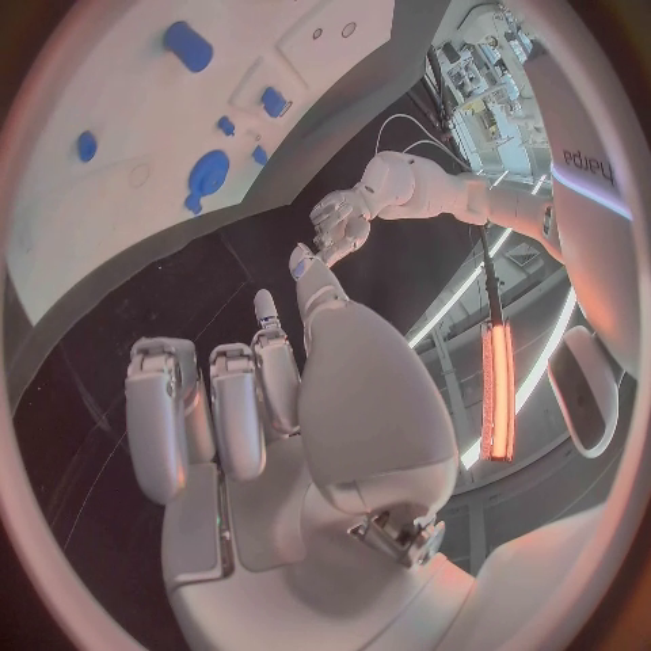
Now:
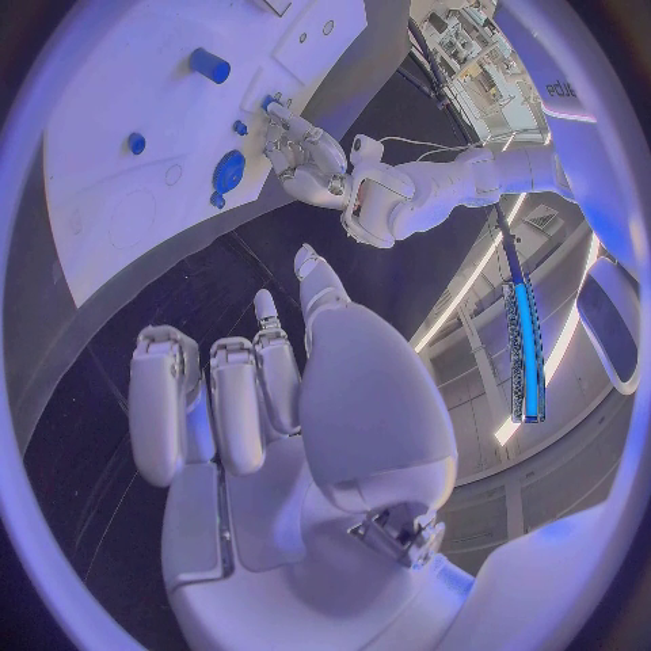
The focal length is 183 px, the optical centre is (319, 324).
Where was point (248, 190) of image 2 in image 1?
[231, 194]
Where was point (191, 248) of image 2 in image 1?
[162, 253]
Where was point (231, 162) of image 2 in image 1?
[212, 163]
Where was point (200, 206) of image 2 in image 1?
[171, 209]
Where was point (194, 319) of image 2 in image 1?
[165, 316]
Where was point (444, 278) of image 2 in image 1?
[423, 303]
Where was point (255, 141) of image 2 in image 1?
[243, 143]
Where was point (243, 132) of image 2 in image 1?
[229, 131]
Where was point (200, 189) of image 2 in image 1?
[172, 190]
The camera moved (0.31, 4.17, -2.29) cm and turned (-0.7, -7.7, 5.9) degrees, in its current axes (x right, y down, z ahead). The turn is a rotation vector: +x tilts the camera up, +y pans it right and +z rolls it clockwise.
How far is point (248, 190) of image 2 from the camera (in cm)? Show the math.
Match in image 1: (231, 194)
Lens distortion: too large to triangulate
Estimated depth ≈ 33.6 cm
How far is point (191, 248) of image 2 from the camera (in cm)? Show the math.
Match in image 1: (162, 253)
Lens distortion: too large to triangulate
Estimated depth ≈ 28.5 cm
